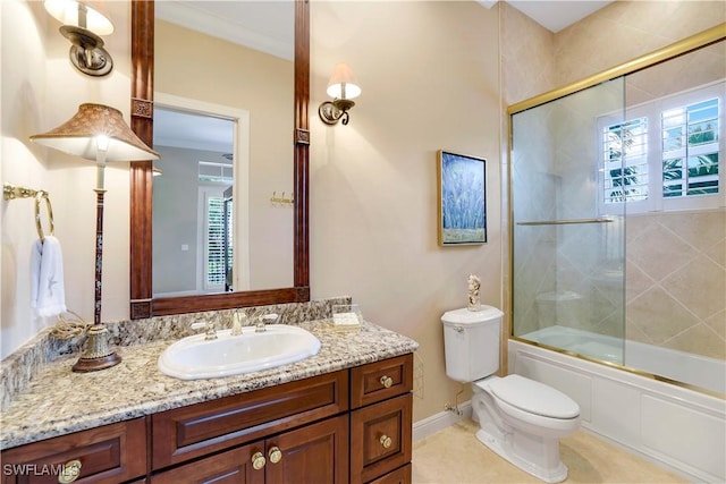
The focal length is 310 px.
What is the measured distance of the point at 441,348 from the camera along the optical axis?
2.12 meters

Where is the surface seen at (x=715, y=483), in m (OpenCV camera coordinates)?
(1.78, 1.22, 1.59)

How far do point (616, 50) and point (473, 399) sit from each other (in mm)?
3020

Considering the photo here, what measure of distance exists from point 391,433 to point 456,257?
1280 mm

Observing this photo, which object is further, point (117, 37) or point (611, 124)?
point (611, 124)

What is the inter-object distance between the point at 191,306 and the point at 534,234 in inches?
99.6

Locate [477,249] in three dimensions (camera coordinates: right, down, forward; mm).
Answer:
(844, 59, 2320)

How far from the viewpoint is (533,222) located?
2590 millimetres

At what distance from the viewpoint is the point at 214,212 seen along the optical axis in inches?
55.1

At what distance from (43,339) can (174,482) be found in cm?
64

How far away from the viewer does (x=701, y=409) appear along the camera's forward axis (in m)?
1.62

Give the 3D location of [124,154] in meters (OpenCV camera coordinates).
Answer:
(-0.88, -0.32, 1.15)

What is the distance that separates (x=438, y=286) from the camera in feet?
6.92

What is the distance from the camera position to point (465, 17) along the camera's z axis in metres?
2.27

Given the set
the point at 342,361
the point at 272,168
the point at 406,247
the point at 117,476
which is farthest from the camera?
the point at 406,247

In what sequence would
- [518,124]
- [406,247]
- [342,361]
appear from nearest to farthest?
[342,361]
[406,247]
[518,124]

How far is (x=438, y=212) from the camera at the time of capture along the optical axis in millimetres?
2086

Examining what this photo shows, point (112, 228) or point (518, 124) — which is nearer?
point (112, 228)

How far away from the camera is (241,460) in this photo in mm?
921

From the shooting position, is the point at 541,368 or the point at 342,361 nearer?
the point at 342,361

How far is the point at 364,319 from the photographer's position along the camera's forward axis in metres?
1.79

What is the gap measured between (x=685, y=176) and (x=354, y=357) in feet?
8.83
